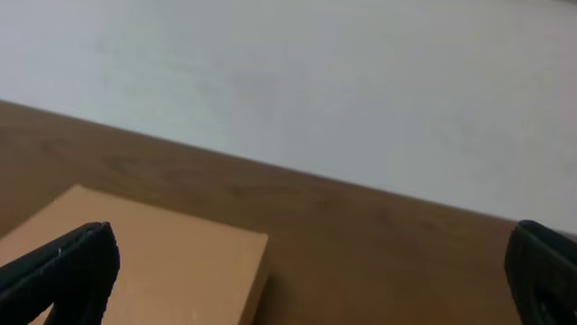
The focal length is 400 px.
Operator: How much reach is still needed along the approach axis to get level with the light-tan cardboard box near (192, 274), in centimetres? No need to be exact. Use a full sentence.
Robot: The gripper's remaining advance to be level with the light-tan cardboard box near (192, 274) is 16 cm.
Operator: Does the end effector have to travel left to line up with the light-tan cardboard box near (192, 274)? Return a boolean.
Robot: true
